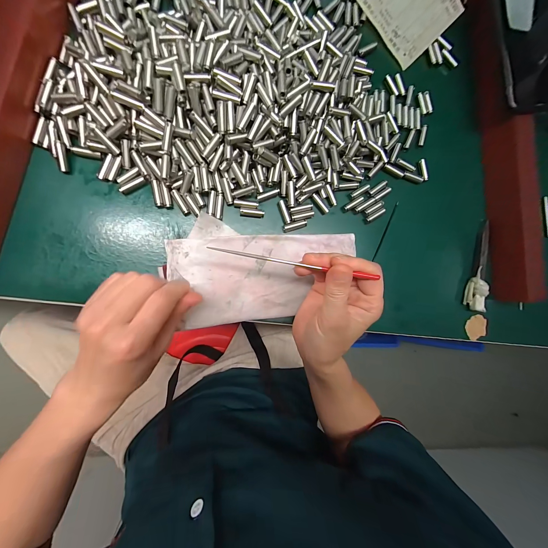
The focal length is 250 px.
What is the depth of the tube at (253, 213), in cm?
25.5
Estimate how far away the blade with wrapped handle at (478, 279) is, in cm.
28.8
